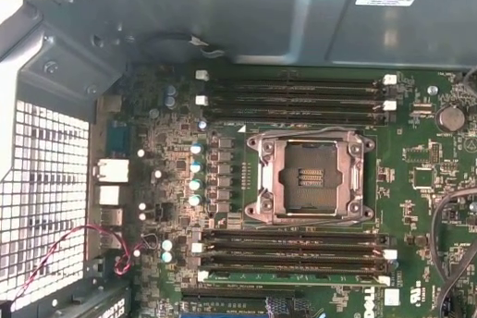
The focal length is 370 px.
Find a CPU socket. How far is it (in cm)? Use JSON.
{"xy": [311, 169], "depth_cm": 29.7}
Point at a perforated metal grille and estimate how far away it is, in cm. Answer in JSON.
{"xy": [40, 200], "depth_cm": 21.0}
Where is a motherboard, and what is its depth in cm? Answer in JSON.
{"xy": [288, 183], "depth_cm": 29.6}
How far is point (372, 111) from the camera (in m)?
0.297
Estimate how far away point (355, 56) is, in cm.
28.1
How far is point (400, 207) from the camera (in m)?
0.298
